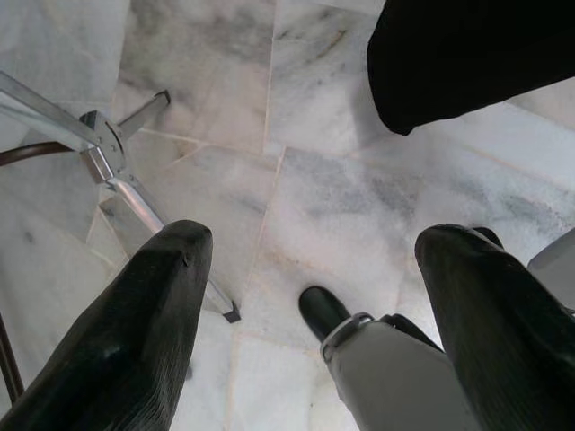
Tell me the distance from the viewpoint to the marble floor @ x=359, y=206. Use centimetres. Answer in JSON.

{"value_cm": 67}

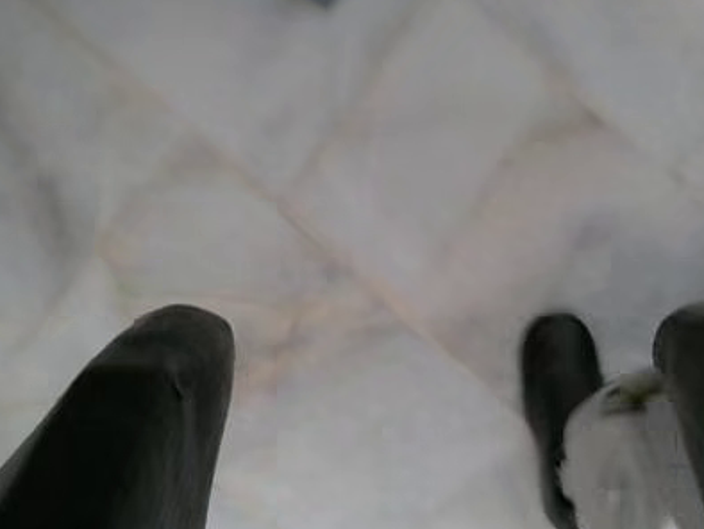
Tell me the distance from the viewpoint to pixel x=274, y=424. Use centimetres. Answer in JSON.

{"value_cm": 68}

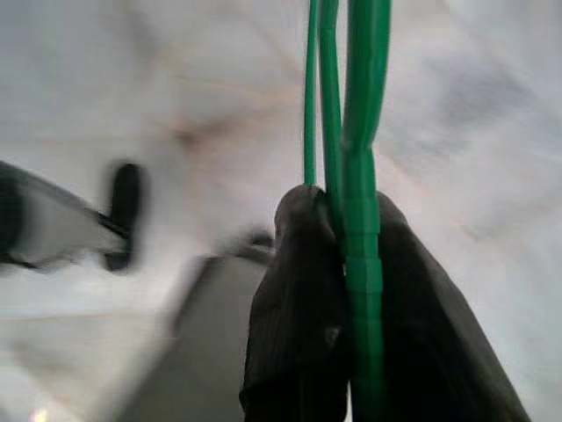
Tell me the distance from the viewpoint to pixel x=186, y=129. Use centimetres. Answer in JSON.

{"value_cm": 60}

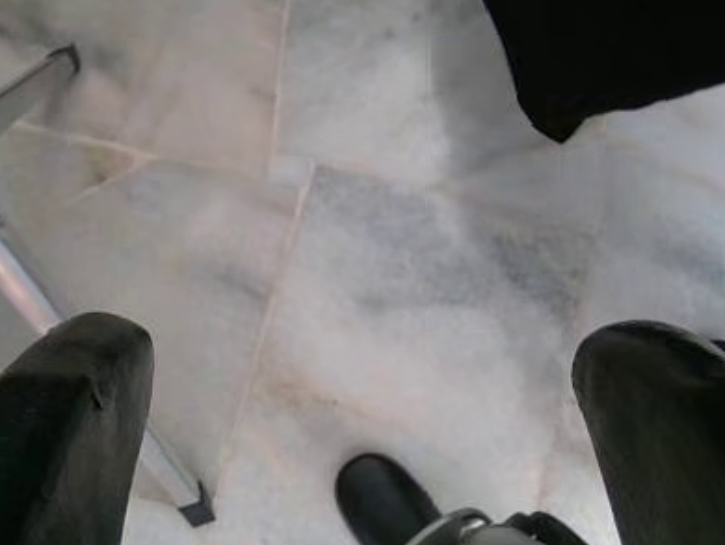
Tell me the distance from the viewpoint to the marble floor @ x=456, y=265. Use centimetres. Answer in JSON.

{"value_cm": 69}

